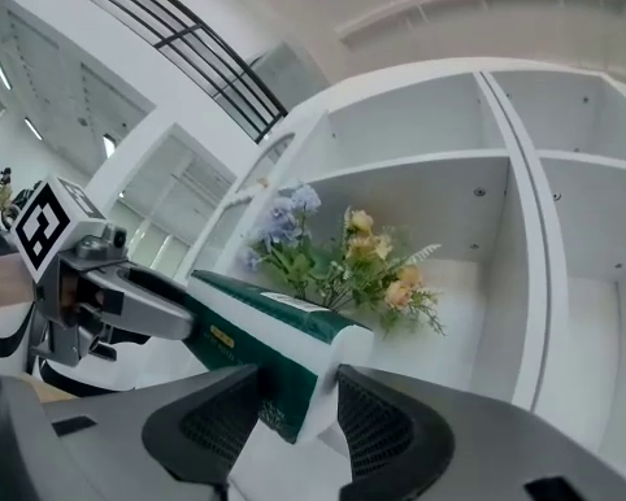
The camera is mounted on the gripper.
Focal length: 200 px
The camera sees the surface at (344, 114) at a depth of 510 mm.
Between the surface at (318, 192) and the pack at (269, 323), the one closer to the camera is the pack at (269, 323).
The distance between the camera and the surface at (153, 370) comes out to 407 mm.
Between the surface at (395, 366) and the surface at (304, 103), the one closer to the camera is the surface at (395, 366).
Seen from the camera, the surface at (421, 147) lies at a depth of 498 mm.
